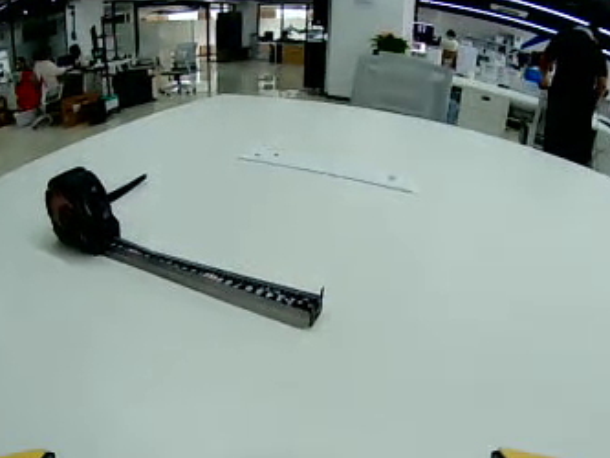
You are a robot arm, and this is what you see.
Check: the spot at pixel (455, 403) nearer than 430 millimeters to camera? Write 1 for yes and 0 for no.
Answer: 1
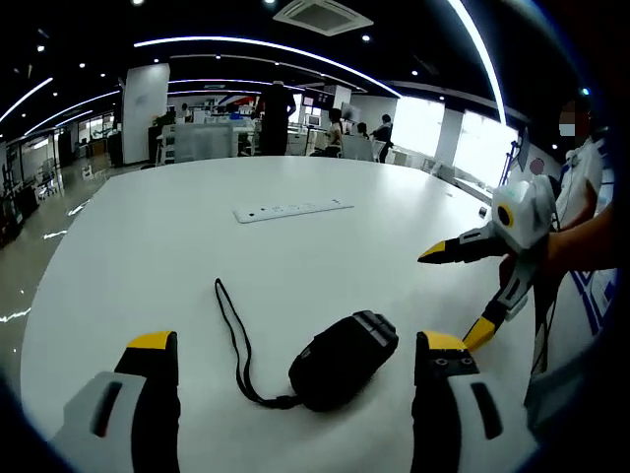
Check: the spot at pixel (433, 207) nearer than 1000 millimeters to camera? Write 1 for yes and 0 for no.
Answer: 1
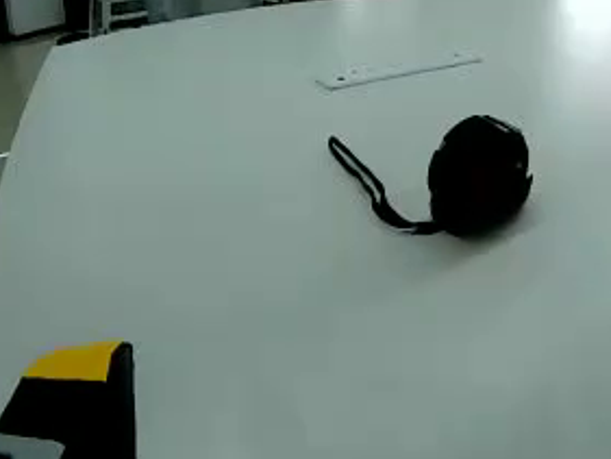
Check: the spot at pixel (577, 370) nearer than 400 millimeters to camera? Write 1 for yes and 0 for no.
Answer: 1
